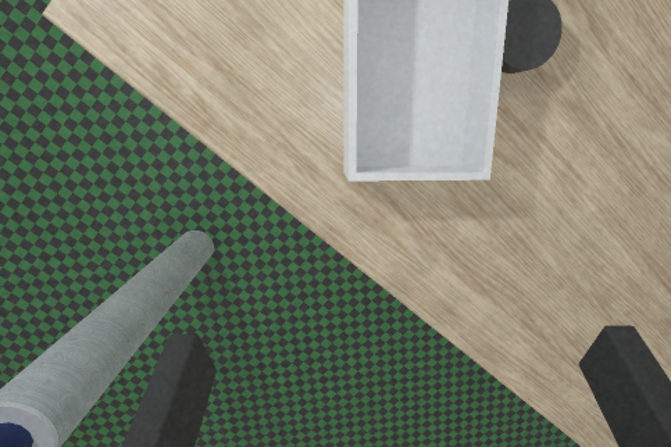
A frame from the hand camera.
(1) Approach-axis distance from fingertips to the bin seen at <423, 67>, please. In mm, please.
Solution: 306 mm
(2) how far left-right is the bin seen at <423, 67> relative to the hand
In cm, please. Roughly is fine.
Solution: right 5 cm
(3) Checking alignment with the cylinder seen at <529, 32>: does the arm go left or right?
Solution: right
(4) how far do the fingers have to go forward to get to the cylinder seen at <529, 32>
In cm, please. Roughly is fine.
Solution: 30 cm
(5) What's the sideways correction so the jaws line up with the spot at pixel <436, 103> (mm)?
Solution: right 68 mm
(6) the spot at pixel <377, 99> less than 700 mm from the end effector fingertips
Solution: yes
